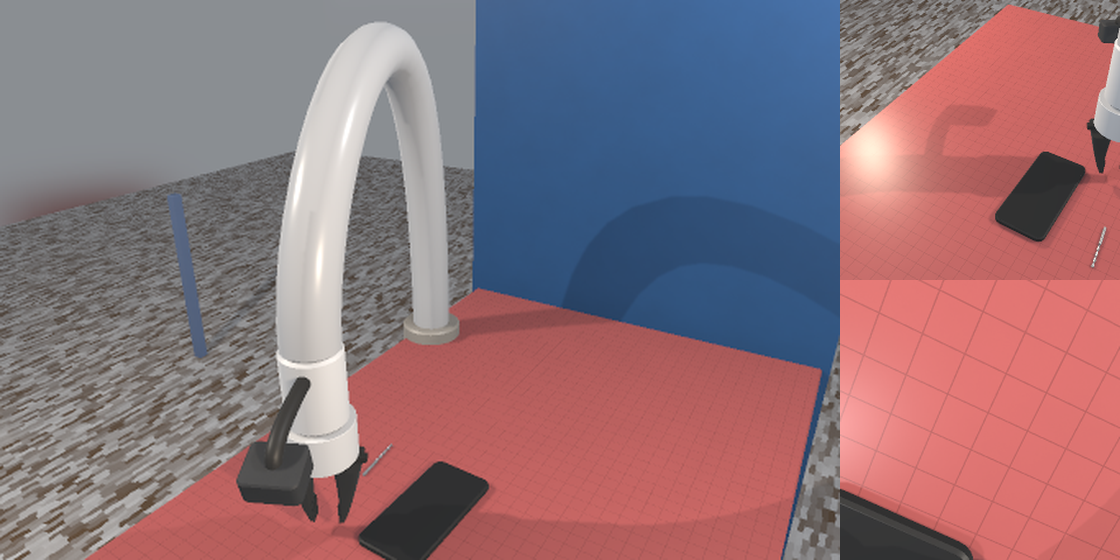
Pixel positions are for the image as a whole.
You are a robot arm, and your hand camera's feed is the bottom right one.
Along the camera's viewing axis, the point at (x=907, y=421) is 16.4 centimetres out.
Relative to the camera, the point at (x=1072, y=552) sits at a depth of 16.9 centimetres.
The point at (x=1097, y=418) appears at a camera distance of 15.2 centimetres.
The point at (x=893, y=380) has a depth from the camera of 16.0 centimetres.
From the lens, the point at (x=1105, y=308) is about 14.2 centimetres away.
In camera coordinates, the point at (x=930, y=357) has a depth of 15.6 centimetres.
